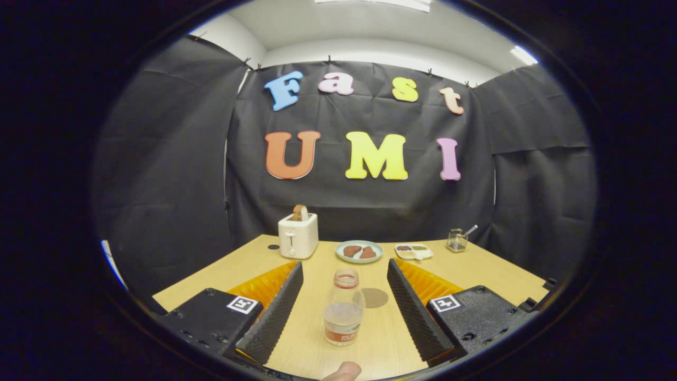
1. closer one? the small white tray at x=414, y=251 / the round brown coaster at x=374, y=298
round brown coaster
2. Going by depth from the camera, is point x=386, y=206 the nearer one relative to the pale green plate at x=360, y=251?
nope
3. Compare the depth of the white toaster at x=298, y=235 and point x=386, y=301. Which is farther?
white toaster at x=298, y=235
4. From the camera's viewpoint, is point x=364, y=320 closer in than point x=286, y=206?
yep
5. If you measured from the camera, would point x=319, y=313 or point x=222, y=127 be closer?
point x=319, y=313
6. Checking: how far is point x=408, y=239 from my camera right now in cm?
91.2
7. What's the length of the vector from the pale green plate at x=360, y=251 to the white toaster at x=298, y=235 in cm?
25.9
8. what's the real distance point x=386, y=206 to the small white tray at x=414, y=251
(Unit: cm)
32.5
